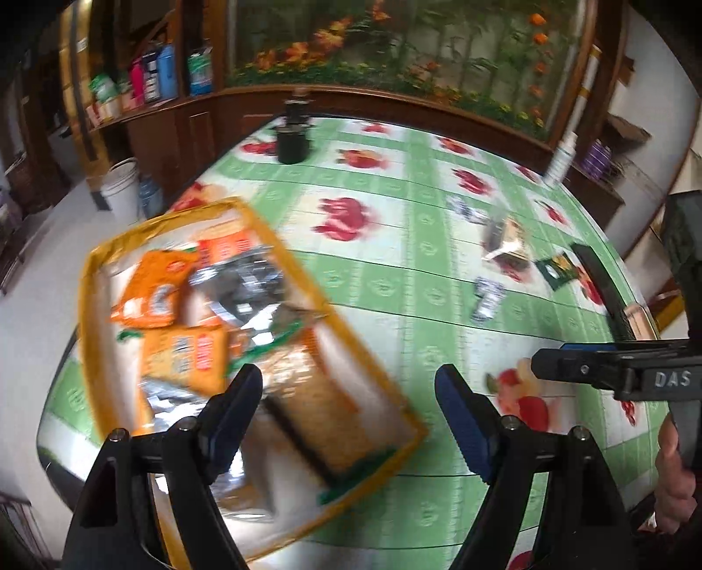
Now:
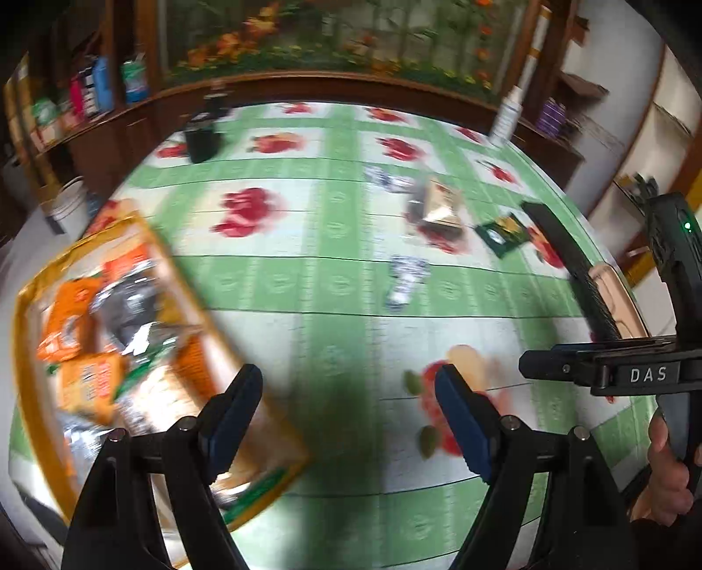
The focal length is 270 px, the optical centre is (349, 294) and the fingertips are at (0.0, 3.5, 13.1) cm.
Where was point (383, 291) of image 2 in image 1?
[469, 306]
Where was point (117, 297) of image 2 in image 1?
[233, 274]
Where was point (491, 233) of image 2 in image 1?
[548, 268]
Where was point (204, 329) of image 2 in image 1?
[327, 317]
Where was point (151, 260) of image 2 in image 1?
[264, 246]
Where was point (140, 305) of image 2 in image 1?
[260, 285]
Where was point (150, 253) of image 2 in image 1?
[252, 240]
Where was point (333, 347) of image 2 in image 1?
[432, 347]
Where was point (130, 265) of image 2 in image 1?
[234, 247]
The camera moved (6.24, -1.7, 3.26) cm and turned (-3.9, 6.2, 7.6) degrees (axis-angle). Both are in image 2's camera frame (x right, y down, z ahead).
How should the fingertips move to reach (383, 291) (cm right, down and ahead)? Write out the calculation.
Match in image 1: (469, 306)
Lens distortion: too large to triangulate
Depth by eye ≈ 23.2 cm
Right of the camera = (x − centre x) × depth ÷ focal length = (383 − 349) × 23.2 ÷ 270 = 2.9 cm
Down from the camera = (y − centre y) × depth ÷ focal length = (291 − 294) × 23.2 ÷ 270 = -0.3 cm
From the fingertips = (right, down, depth) − fingertips = (2.9, -0.3, 23.2) − (0.0, 3.5, 13.1) = (2.9, -3.8, 10.1) cm
Between the fingers? no
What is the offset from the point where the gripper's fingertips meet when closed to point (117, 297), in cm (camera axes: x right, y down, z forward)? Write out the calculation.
Match in image 1: (233, 274)
Lens distortion: too large to triangulate
Depth by eye ≈ 14.6 cm
Right of the camera ≈ -17.2 cm
Down from the camera ≈ 0.2 cm
From the fingertips = (right, down, depth) − fingertips = (-17.2, 0.2, 14.6) − (0.0, 3.5, 13.1) = (-17.2, -3.3, 1.5) cm
Between the fingers? no
